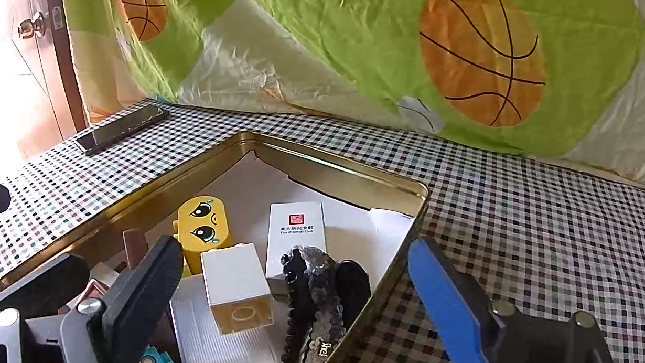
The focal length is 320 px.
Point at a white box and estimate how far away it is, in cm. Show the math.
Pixel: (295, 231)
Edge pixels: (267, 241), (325, 238)
Span in pixels = √((325 - 267)² + (241 - 238)²) = 58 px
Physical span ≈ 4.0 cm
Depth = focal length × physical span / span in pixels = 320 × 4.0 / 58 = 22.1 cm
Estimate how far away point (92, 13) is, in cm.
51.2
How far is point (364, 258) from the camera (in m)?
0.234
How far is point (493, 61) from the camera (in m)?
0.289
